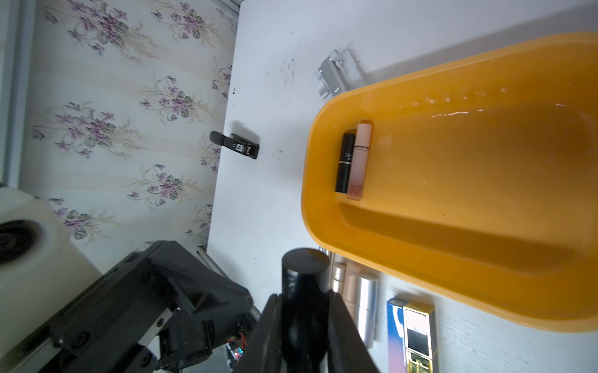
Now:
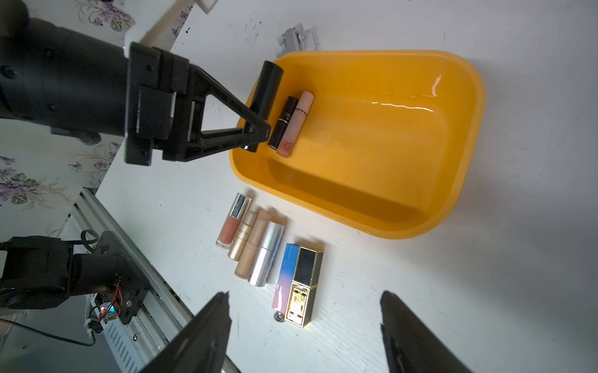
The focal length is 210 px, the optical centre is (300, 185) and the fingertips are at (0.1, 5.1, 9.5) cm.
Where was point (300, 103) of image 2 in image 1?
[358, 139]
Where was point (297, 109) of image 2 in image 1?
[357, 147]
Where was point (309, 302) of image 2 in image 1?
[433, 372]
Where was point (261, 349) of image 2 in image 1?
out of view
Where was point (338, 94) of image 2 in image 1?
[399, 115]
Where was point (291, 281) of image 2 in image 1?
[404, 348]
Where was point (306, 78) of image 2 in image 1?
[357, 111]
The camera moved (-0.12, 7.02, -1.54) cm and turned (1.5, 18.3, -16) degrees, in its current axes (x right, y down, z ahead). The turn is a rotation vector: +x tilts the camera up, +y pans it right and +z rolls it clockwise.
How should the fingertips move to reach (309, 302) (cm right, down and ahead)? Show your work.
Match in image 1: (433, 372)
Lens distortion: small
Without the rotation = (433, 372) rotated by (-1.5, -18.3, 16) degrees = (305, 381)
Disparity in y = 381 - 302 = 79 px
Pixels from centre = 381 - 185 = 196 px
Depth = (focal length · move down - pixels from centre · move ahead) / disparity = (210 · 7.02 - 196 · (-1.54)) / 79 = (1474.2 - (-301.84)) / 79 = 1776.04 / 79 = 22.5 cm
Right of the camera ≈ 0.9 cm
Down from the camera ≈ 11.8 cm
From the fingertips = (right, down, depth) - fingertips = (0.9, 11.8, 22.5) - (0.1, 5.1, 9.5) = (0.8, 6.7, 13.0) cm
Would closing now pinch that exact spot? no
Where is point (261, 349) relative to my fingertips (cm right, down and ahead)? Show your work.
Match in image 1: out of view, so can't triangulate
Estimated depth ≈ 25.0 cm
Right of the camera ≈ -4.7 cm
Down from the camera ≈ 18.3 cm
From the fingertips = (right, down, depth) - fingertips = (-4.7, 18.3, 25.0) - (0.1, 5.1, 9.5) = (-4.8, 13.2, 15.5) cm
Would closing now pinch that exact spot? no
